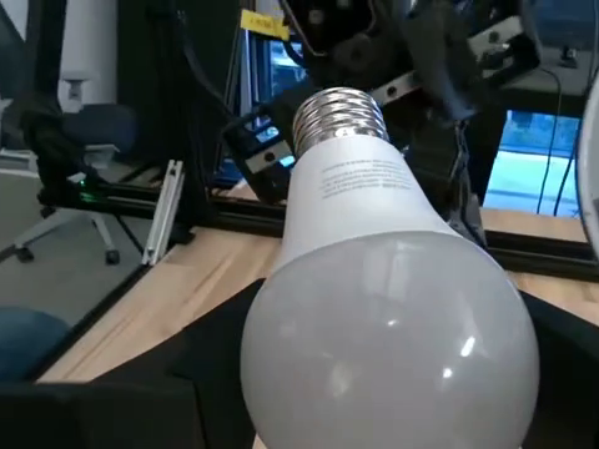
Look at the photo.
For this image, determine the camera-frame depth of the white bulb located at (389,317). 6.9 cm.
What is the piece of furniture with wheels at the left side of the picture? It is an office chair.
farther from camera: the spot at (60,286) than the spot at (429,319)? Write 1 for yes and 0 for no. 1
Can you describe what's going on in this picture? A white light bulb with a silver screw base is held up close to the camera, between dark gripper parts. Behind it are a light wooden tabletop, black frame bars and dark mechanical equipment. An office chair stands on the grey floor to the left, and there are windows in the background.
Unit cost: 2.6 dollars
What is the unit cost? 2.6 dollars
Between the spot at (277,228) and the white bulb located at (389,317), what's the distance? 55.0 cm.
